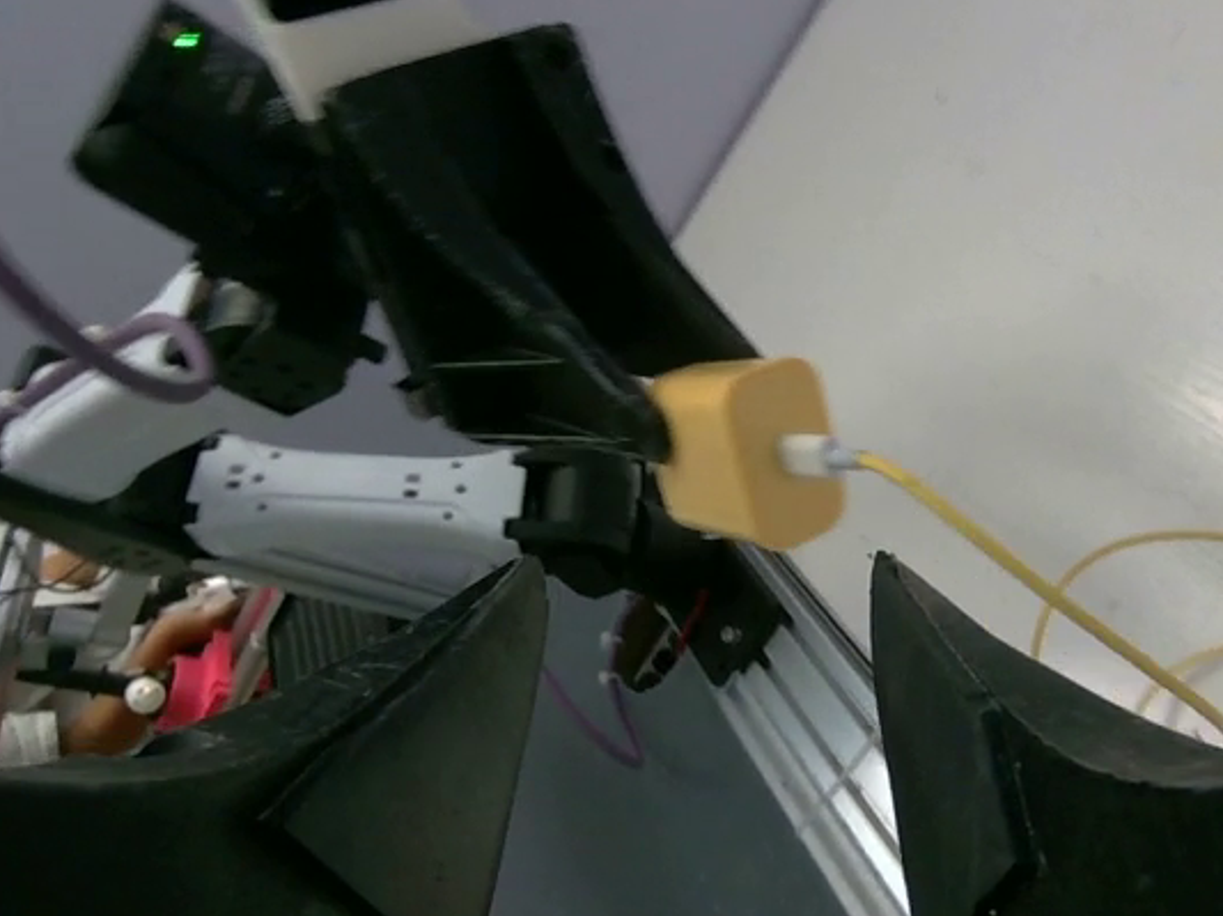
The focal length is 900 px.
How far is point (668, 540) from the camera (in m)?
0.598
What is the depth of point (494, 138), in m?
0.248
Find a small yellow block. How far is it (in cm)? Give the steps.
Pixel: (726, 485)
Edge pixels: (739, 361), (755, 544)
Span in pixels = √((755 - 739)² + (544 - 361)²) = 184 px
True span ≈ 4.0 cm
Distance = focal length × true span / span in pixels = 900 × 4.0 / 184 = 19.6 cm
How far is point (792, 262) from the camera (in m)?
0.682
